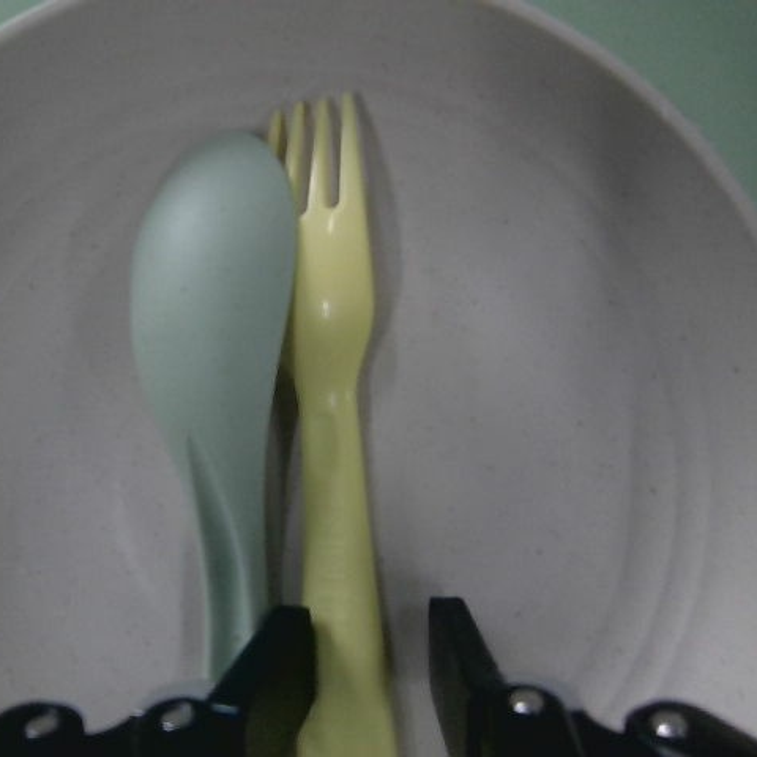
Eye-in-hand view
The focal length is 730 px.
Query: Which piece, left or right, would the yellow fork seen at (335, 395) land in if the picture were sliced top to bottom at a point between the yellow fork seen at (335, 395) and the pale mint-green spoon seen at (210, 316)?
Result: Right.
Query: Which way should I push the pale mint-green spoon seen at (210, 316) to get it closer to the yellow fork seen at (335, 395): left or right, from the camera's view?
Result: Right.
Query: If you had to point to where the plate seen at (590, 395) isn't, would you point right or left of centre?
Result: Left.
